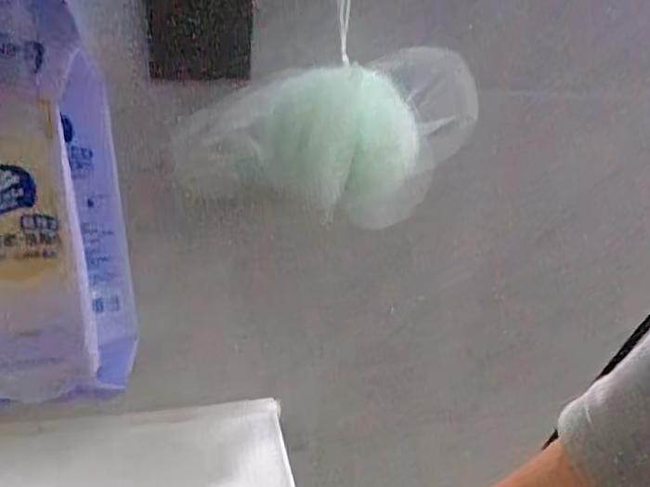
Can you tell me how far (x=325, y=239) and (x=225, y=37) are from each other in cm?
25.3

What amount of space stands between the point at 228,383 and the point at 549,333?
0.395 metres

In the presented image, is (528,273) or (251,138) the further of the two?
(528,273)

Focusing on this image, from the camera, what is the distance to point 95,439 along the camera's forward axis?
660 millimetres

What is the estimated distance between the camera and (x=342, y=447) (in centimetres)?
82.6

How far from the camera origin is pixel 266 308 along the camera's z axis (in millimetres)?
719

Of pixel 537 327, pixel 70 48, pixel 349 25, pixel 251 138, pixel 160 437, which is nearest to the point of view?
pixel 70 48

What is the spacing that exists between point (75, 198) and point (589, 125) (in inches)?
20.45

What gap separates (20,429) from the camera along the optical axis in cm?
64.6

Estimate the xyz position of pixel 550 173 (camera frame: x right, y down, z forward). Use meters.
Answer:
(0.241, -0.075, 0.735)

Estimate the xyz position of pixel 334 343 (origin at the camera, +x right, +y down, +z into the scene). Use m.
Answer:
(0.011, 0.112, 0.772)

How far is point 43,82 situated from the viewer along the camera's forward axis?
21.33 inches

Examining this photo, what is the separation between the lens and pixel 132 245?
628 mm

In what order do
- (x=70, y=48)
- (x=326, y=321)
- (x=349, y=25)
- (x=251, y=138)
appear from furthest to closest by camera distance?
(x=326, y=321) → (x=349, y=25) → (x=251, y=138) → (x=70, y=48)

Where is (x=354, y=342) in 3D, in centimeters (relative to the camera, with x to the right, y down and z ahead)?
(3.3, 11.2, 77.9)

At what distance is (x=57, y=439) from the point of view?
65.6cm

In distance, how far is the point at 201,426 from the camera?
0.691 m

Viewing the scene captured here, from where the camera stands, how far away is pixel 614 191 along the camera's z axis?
0.774m

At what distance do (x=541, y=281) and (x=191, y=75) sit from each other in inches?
19.39

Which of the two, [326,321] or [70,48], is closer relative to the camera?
[70,48]

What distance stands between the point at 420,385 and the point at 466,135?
33.1 centimetres

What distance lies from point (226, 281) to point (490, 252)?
0.294 metres

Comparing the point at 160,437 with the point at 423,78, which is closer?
the point at 423,78
